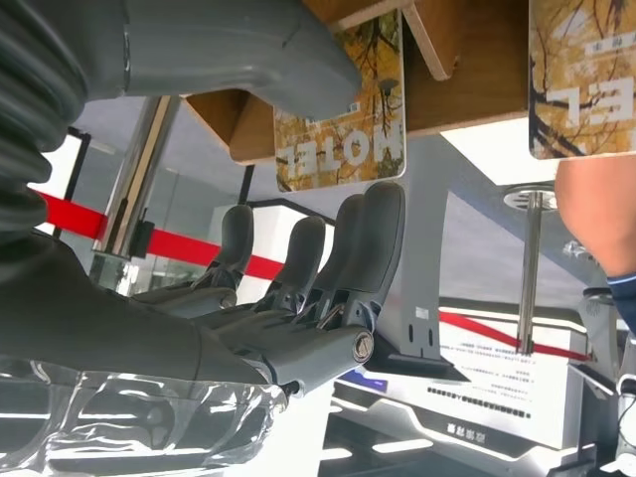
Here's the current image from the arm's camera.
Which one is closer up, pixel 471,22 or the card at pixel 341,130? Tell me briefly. Out of pixel 471,22 and the card at pixel 341,130, closest to the camera is pixel 471,22.
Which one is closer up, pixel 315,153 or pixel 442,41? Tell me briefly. Out of pixel 315,153 and pixel 442,41, closest to the camera is pixel 442,41.
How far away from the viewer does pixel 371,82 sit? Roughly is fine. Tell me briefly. From the lens, pixel 371,82 is about 113mm away.
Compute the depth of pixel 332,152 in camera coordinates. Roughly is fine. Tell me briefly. Measured from the camera, pixel 332,152 is 123mm away.
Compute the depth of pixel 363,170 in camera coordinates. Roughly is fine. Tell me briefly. Seen from the camera, pixel 363,170 lies at a depth of 116mm.
